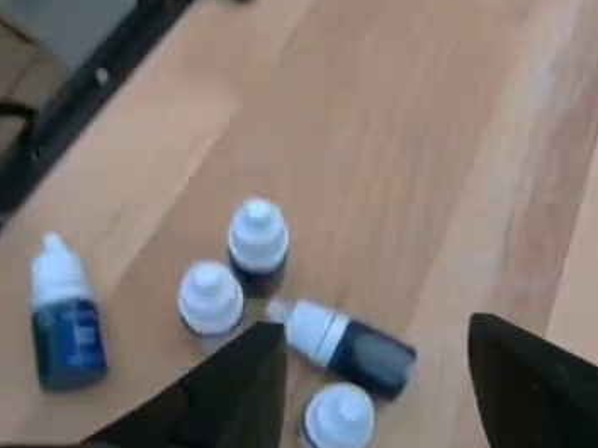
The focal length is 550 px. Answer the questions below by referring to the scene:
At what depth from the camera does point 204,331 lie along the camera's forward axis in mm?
152

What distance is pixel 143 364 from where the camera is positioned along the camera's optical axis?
173 millimetres

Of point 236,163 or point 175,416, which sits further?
point 236,163

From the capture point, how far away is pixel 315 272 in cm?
19.3

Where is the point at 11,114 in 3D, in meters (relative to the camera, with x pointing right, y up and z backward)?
(-0.105, 0.040, -0.207)

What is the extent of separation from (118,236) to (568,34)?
22.5cm

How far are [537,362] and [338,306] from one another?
111mm

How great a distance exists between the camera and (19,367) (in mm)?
170

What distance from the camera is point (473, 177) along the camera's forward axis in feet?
0.714

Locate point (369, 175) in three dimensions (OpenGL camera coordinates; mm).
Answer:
(28, 19, -213)

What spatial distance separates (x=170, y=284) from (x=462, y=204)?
0.113 meters

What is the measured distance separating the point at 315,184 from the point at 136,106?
0.250 feet

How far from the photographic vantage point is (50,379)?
0.510ft

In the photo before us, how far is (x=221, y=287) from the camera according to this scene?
14.2 cm

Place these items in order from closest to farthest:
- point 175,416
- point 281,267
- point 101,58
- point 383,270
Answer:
1. point 175,416
2. point 281,267
3. point 383,270
4. point 101,58

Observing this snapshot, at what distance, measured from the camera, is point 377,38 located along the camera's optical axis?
24.7 cm

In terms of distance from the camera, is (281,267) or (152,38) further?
(152,38)
